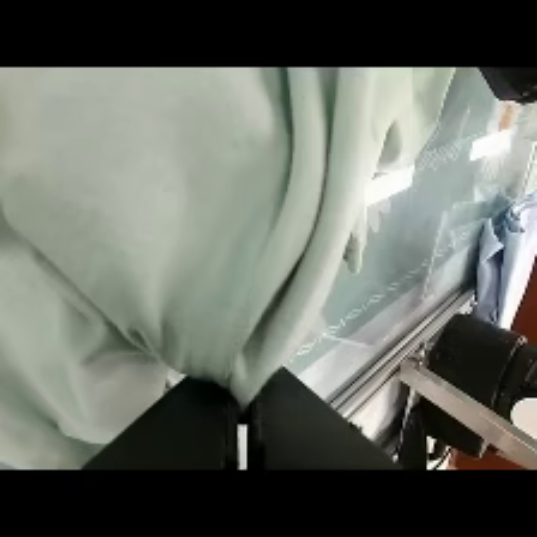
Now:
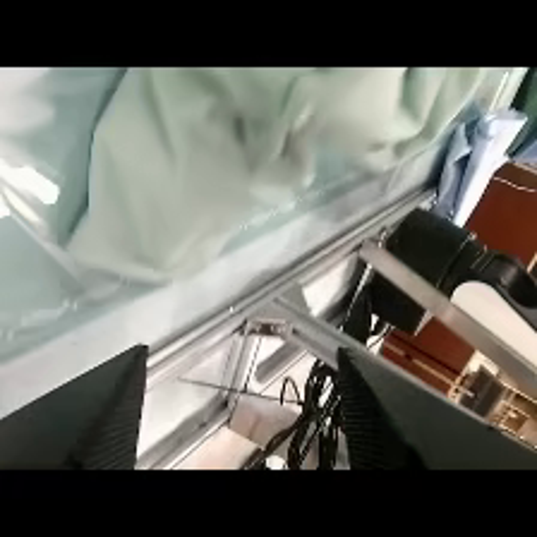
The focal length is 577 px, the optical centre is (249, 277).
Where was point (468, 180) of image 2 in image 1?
[507, 277]
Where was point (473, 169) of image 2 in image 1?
[510, 264]
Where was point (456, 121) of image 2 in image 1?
[482, 217]
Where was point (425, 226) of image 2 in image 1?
[467, 335]
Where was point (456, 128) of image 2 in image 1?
[484, 223]
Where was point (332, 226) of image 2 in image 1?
[362, 354]
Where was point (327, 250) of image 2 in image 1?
[362, 380]
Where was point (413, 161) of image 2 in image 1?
[442, 268]
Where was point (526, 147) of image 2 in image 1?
out of view
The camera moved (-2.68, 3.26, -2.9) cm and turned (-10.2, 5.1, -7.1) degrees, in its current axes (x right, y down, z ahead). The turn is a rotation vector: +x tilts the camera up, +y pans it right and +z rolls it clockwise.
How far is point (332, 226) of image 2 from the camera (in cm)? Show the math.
Match in image 1: (362, 354)
Lens distortion: small
Without the rotation = (362, 354) rotated by (10.2, -5.1, 7.1) degrees = (305, 261)
Shift in y = 261 - 226 = 35 px
Pixels from centre = 261 - 277 = -16 px
Depth = (focal length × move down - pixels from centre × move ahead) / shift = (577 × 3.26 - (-16) × (-2.9)) / 35 = (1881.02 - 46.4) / 35 = 1834.62 / 35 = 52.4 cm
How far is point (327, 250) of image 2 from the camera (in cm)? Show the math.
Match in image 1: (362, 380)
Lens distortion: small
Without the rotation = (362, 380) rotated by (10.2, -5.1, 7.1) degrees = (301, 285)
Shift in y = 285 - 250 = 35 px
Pixels from centre = 285 - 277 = 8 px
Depth = (focal length × move down - pixels from centre × move ahead) / shift = (577 × 3.26 - 8 × (-2.9)) / 35 = (1881.02 - (-23.2)) / 35 = 1904.22 / 35 = 54.4 cm
